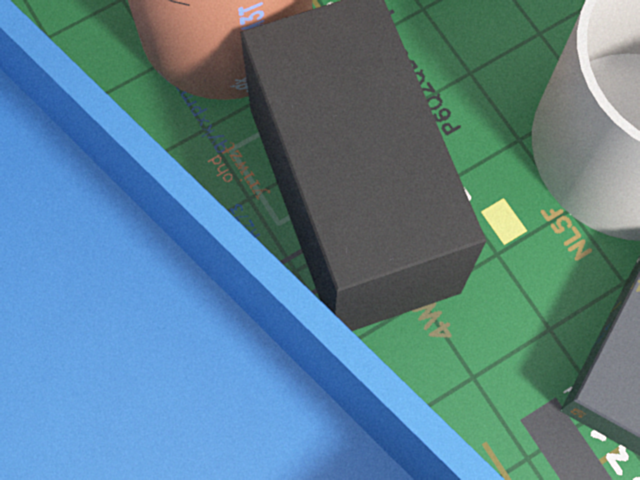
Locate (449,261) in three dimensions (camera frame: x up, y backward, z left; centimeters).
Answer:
(-0.7, -35.2, -4.3)

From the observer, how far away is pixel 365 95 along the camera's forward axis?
35.9 centimetres

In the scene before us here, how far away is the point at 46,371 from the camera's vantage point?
392mm

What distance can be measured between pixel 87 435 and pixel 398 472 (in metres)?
0.11

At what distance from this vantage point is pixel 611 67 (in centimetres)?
43.1

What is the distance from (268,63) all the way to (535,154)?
0.394 feet

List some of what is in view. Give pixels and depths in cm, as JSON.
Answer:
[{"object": "box", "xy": [360, 162], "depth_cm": 35.2}]

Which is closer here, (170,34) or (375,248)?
(375,248)

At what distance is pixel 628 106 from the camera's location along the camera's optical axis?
1.396 ft

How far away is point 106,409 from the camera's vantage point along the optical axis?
387 millimetres

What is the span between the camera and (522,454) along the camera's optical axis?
38.6 centimetres

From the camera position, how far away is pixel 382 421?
1.120 ft

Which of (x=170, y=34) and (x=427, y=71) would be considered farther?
(x=427, y=71)

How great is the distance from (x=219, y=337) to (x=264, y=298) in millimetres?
58

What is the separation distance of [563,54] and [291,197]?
0.357 feet

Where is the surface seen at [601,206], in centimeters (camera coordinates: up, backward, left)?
(1.2, -39.3, -10.4)

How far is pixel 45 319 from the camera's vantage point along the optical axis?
39.8 cm

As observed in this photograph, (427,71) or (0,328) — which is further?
(427,71)
